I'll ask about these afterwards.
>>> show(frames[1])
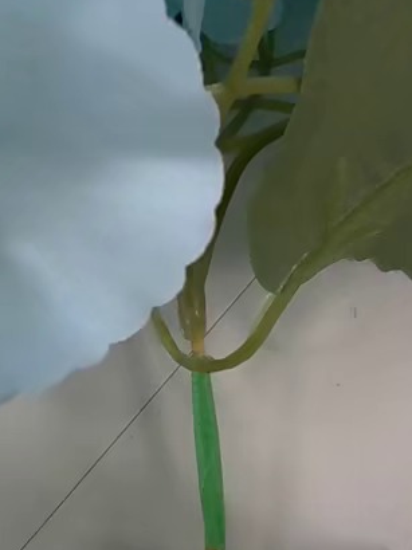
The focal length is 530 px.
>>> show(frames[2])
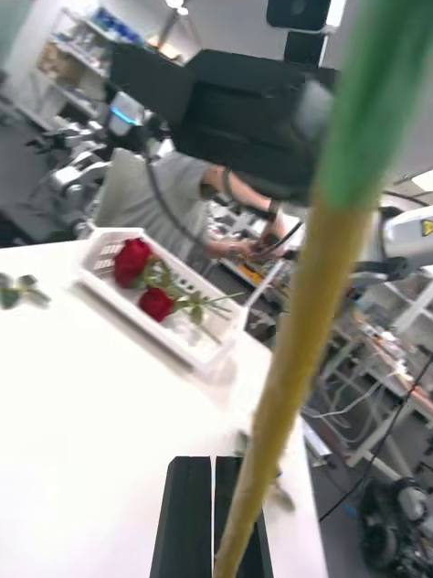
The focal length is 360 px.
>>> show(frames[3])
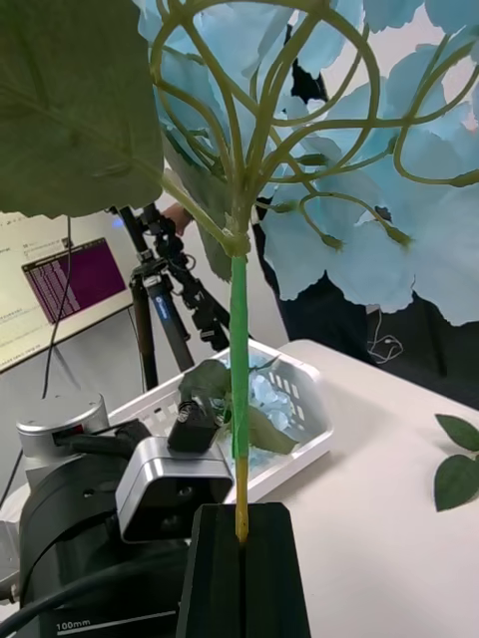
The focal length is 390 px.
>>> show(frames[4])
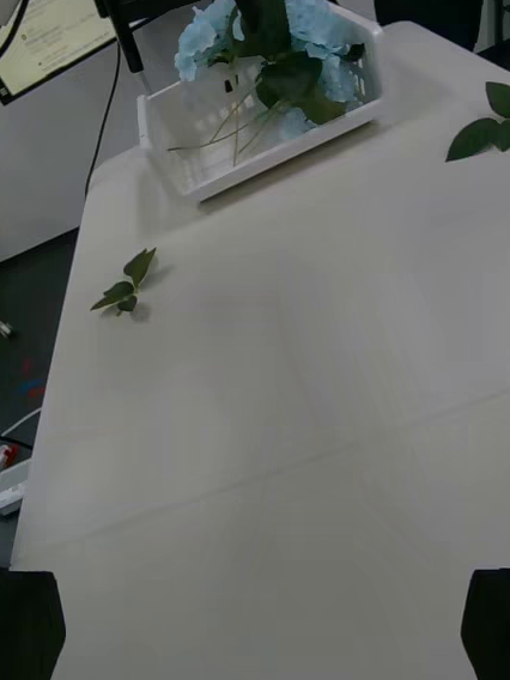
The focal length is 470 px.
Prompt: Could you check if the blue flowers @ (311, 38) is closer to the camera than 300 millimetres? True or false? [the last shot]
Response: false

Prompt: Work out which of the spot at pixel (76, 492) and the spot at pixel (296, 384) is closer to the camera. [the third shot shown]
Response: the spot at pixel (76, 492)

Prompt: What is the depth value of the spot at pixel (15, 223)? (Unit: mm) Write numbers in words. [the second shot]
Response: two thousand one hundred ninety millimetres

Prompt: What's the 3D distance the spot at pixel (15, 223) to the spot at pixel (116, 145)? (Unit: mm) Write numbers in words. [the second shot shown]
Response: seven hundred eighty-eight millimetres

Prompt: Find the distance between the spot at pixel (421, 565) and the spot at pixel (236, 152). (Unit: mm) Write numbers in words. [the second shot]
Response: two thousand four hundred sixty-seven millimetres

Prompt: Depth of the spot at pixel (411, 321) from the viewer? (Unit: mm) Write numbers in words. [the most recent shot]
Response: four hundred forty-two millimetres

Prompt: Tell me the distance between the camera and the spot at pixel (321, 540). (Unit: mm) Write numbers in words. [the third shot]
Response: four hundred thirty-four millimetres

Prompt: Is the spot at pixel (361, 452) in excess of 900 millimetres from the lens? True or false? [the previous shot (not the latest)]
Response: false

